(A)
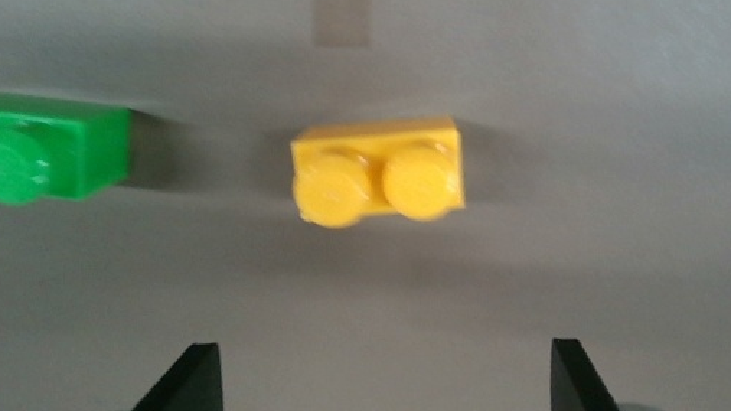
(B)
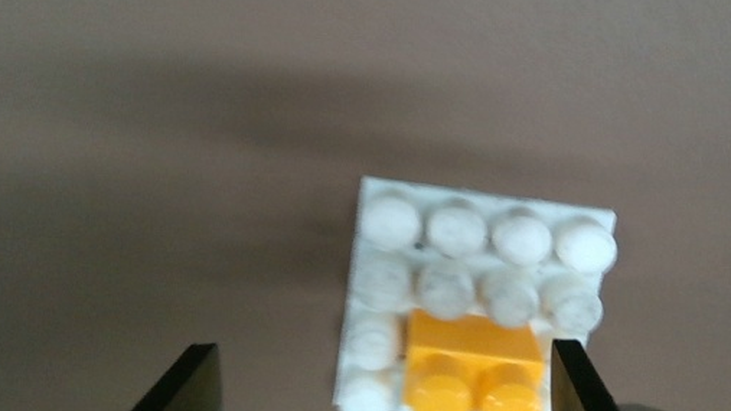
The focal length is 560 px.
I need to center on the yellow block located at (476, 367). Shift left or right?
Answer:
right
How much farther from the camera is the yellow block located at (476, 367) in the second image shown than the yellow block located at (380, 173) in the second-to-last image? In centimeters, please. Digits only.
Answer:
4.6
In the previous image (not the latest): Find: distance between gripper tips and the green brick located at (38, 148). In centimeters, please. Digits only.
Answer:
13.8
